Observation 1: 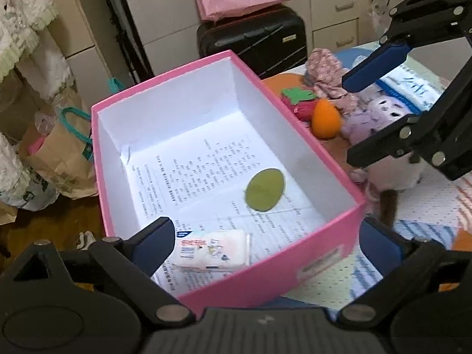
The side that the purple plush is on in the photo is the right.
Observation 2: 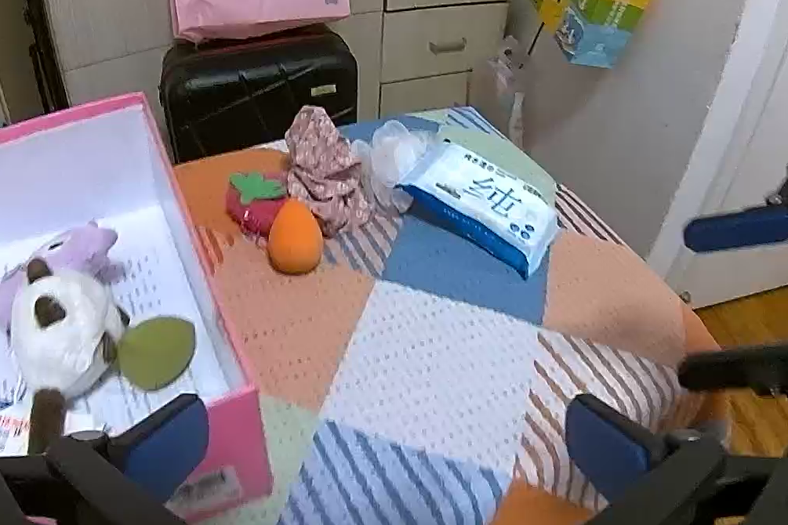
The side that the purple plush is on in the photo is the left.
